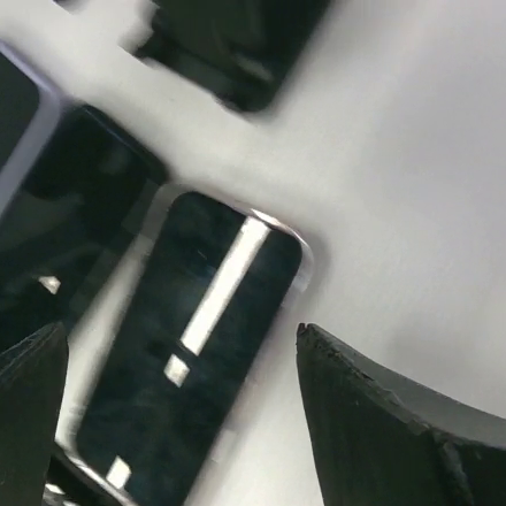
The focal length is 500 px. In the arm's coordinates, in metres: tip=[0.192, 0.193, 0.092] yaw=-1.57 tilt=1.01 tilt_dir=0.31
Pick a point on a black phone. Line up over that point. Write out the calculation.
Black phone: pixel (223, 261)
Spot straight below the gripper: (250, 324)
Offset right in the image ≈ -0.011 m
Offset up in the image ≈ 0.026 m
Image right, in the arm's axes = (cos(yaw), sin(yaw)) = (cos(-1.57), sin(-1.57)) = (0.001, -1.000)
Image up, in the arm's axes = (-sin(yaw), cos(yaw)) = (1.000, 0.001)
Move = offset right * image right + offset up * image up = -0.011 * (0.001, -1.000) + 0.026 * (1.000, 0.001) = (0.026, 0.011) m
New position = tip + move = (0.192, 0.193) + (0.026, 0.011) = (0.218, 0.204) m
Distance to move = sqrt(0.026^2 + 0.011^2) = 0.028 m
Lined up before the move (within 0.02 m)? 0.028 >= 0.02, so no
